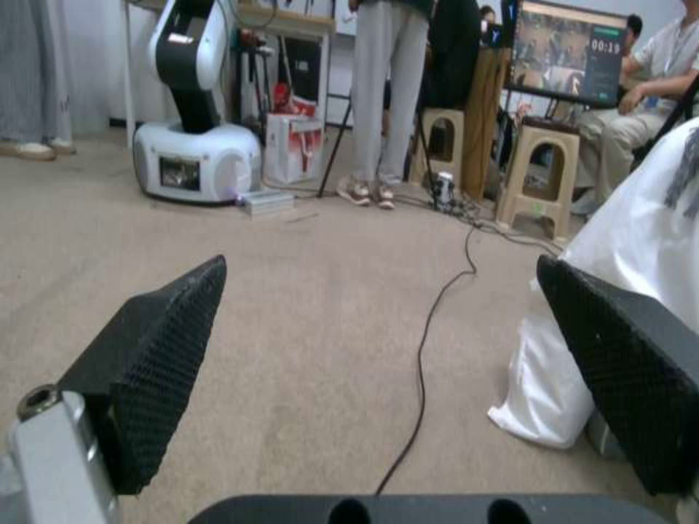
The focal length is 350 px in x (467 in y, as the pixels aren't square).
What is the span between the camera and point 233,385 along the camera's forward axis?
29.47 inches

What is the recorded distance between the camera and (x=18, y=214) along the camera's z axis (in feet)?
4.173

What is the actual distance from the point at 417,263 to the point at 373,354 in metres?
0.569

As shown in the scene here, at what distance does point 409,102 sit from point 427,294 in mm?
962

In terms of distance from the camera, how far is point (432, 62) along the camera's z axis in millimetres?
2258

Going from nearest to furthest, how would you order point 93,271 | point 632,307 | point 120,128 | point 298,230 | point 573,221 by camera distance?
point 632,307, point 93,271, point 298,230, point 573,221, point 120,128

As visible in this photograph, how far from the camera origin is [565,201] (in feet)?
6.309

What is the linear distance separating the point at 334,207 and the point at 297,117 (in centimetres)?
53.3

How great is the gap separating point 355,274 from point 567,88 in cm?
150.7

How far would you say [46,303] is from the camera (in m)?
0.873

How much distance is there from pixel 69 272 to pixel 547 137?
209.7 cm

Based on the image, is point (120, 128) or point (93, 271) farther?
point (120, 128)

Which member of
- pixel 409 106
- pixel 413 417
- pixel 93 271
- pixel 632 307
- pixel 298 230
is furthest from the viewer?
pixel 409 106

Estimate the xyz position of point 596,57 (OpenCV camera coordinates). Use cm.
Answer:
(129.5, -81.8, 185.5)

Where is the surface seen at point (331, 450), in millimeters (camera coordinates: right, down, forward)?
(-37, 261, 655)

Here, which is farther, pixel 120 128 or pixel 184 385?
pixel 120 128

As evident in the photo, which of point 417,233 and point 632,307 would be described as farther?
point 417,233

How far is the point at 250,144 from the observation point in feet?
5.417

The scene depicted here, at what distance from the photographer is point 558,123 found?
6.153 feet

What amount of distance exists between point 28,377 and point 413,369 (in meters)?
0.803

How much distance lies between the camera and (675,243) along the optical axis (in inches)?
22.00

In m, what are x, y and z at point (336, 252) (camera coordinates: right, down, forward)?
(-0.061, -0.029, 1.380)

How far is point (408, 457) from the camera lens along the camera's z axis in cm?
66.7
